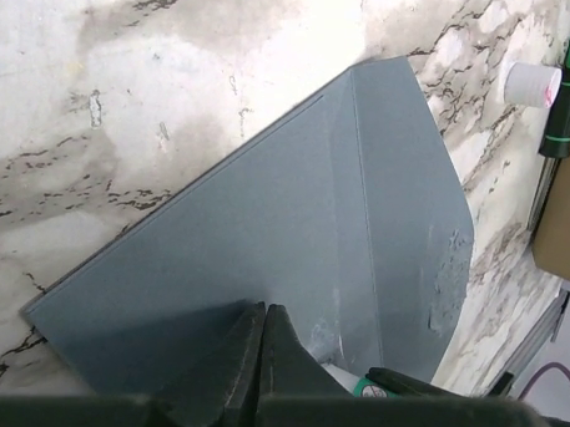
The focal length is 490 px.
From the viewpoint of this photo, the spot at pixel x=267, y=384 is 0.085 m away.
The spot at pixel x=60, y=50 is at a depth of 0.087 m.
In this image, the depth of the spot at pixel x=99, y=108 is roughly 0.095 m.
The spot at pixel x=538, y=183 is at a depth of 0.373 m.
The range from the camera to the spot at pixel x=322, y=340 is 0.189 m.
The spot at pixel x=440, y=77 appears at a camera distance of 0.198 m.
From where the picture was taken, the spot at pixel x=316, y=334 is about 0.183 m away.
